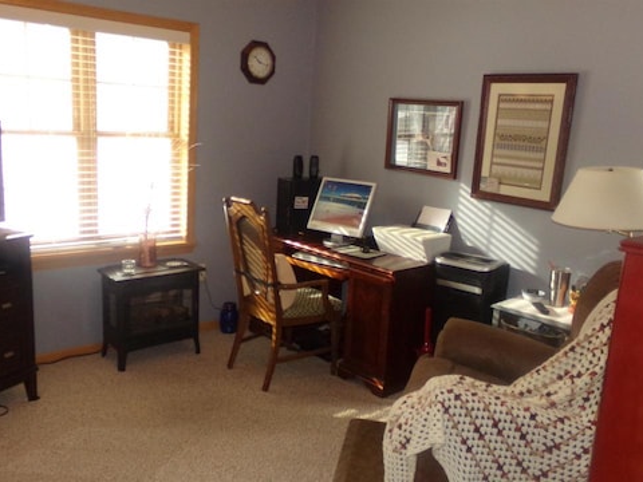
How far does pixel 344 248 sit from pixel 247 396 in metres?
1.02

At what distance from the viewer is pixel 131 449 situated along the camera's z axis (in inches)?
105

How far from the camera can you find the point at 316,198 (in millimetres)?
3986

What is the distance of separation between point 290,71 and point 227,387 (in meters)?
2.23

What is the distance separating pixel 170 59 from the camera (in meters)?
3.72

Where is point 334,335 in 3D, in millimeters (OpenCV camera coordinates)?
(71, 540, 3474)

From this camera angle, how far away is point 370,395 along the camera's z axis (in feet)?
10.9

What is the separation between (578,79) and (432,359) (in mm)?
1537

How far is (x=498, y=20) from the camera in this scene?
10.8ft

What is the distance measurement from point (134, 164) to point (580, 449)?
116 inches

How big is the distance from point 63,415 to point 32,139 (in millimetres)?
1483

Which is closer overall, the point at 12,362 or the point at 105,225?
the point at 12,362

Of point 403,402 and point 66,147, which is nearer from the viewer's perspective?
point 403,402

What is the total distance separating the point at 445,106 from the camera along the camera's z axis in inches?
140

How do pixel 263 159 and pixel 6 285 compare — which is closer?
pixel 6 285

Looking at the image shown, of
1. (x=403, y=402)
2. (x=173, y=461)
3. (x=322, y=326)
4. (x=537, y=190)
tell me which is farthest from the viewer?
(x=322, y=326)

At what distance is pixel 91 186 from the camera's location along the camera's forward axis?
3.53 meters

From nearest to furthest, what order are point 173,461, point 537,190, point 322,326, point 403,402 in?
point 403,402
point 173,461
point 537,190
point 322,326

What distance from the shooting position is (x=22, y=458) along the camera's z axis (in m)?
2.54

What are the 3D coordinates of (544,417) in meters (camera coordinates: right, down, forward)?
(0.59, 0.46, 1.62)

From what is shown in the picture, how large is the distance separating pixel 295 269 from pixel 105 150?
141 centimetres

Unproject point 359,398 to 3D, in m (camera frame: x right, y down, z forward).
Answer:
(0.20, 0.85, 3.28)

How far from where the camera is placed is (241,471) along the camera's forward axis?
2.55 m
